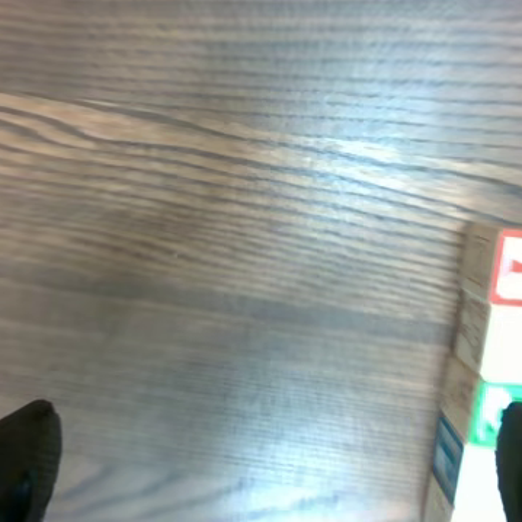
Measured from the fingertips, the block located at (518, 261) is 131 millimeters away.
